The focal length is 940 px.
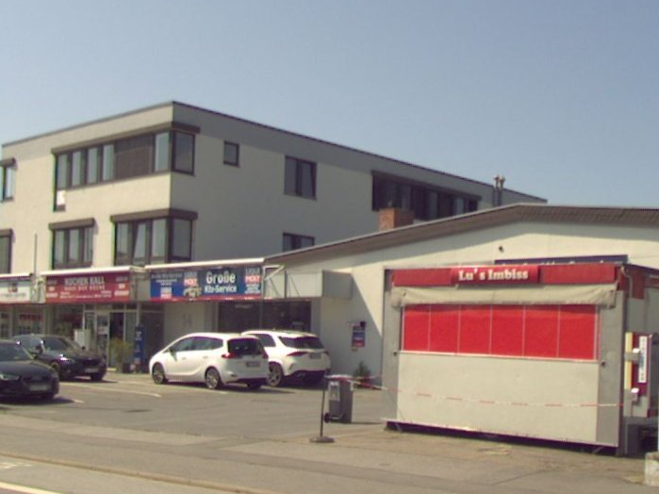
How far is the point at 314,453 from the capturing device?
1380 centimetres

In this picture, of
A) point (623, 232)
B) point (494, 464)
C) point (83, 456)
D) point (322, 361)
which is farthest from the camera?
point (322, 361)

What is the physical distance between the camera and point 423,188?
5072 centimetres

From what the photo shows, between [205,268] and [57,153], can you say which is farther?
[57,153]

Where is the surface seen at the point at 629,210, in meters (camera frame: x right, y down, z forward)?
(7.74, -0.89, 24.88)

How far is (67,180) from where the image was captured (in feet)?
164

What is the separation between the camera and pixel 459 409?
50.5 feet

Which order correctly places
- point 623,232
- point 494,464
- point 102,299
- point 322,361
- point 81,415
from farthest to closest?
point 102,299 > point 322,361 > point 623,232 > point 81,415 > point 494,464

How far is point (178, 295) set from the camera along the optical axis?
108ft

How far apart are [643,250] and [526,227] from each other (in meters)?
3.48

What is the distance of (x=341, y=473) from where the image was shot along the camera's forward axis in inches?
463

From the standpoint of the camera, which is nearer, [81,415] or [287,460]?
[287,460]

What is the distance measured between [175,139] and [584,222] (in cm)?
2050

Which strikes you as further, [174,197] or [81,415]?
[174,197]

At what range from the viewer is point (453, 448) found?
46.9 feet

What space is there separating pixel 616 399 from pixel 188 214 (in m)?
27.1

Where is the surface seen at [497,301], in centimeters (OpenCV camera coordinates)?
(268, 86, 1516)

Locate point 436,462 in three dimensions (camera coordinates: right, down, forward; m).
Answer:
(1.47, 2.87, 12.79)

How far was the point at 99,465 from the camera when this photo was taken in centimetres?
1284

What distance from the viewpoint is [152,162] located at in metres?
39.0

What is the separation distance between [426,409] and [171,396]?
12.2 meters

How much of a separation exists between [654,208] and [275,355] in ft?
39.4

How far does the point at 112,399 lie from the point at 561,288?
1420cm
